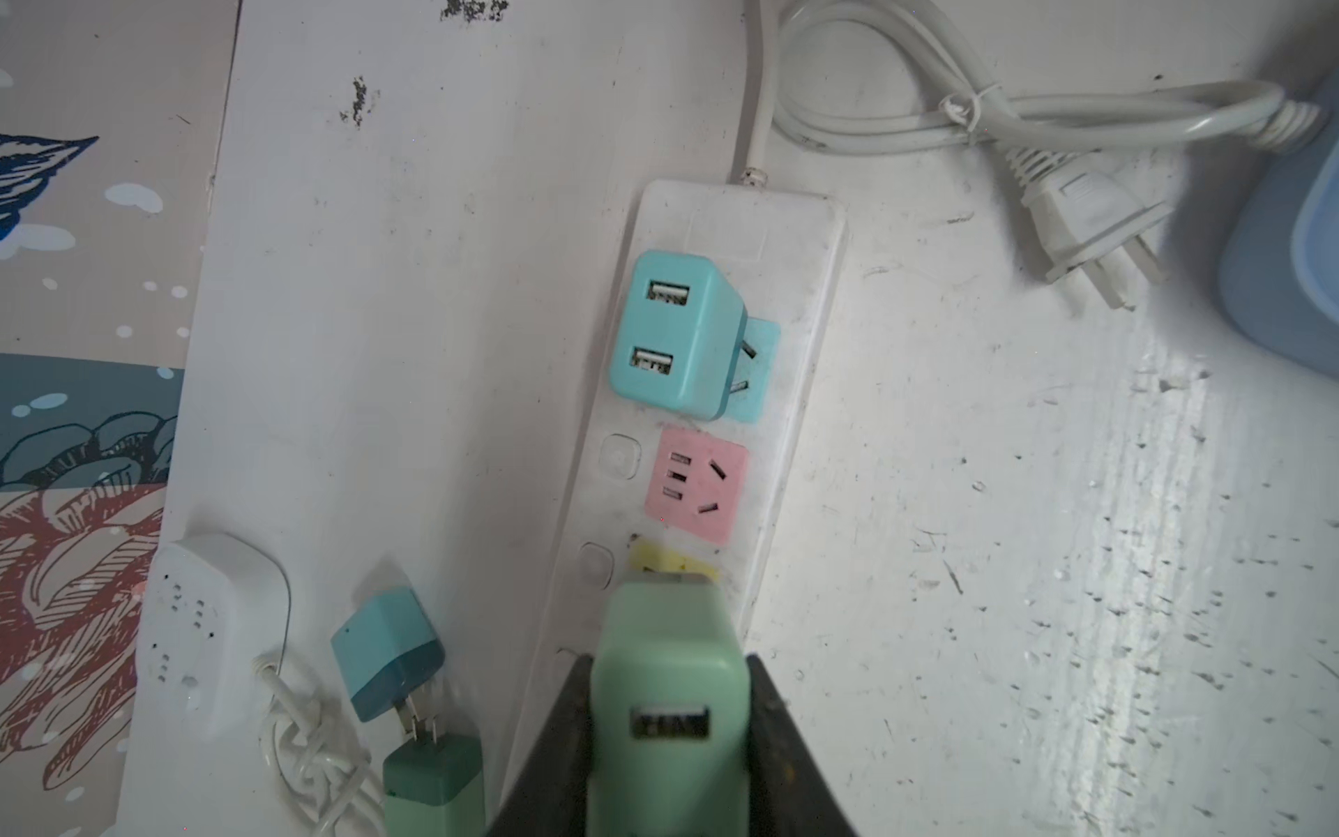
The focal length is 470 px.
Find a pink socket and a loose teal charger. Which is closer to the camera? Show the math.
Pink socket: at (696, 481), depth ≈ 17.3 cm
Loose teal charger: at (383, 652), depth ≈ 23.1 cm
Comparison: 17.3 < 23.1
Closer to the camera: pink socket
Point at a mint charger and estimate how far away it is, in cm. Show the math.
Pixel: (669, 718)
Endpoints: (590, 704), (749, 706)
Apparent span = √((749 − 590)² + (706 − 704)²) = 159 px
Real span ≈ 2.5 cm
Depth = focal length × real span ÷ apparent span = 470 × 2.5 ÷ 159 = 7.4 cm
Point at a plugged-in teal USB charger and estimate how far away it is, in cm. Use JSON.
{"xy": [674, 333], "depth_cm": 13.0}
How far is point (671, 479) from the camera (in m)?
0.176
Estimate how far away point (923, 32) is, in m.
0.175
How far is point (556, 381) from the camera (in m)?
0.231
